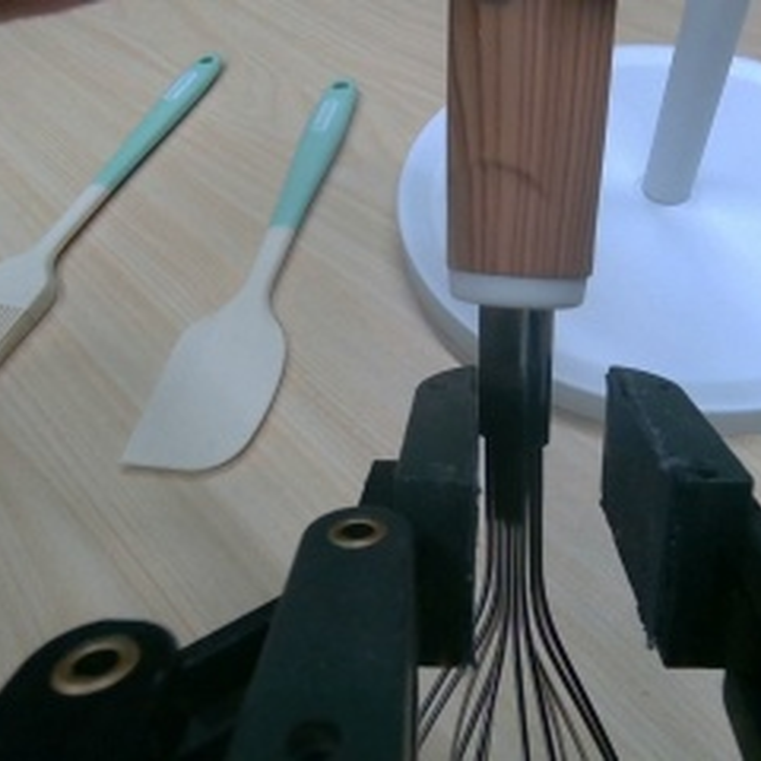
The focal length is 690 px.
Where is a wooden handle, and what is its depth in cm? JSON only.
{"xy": [527, 45], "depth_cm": 8.2}
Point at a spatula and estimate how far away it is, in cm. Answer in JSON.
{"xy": [217, 388], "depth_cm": 22.9}
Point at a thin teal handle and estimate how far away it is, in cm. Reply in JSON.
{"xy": [198, 77], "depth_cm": 33.0}
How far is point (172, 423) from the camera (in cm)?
22.1
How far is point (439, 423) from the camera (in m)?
0.089
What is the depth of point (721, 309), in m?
0.232
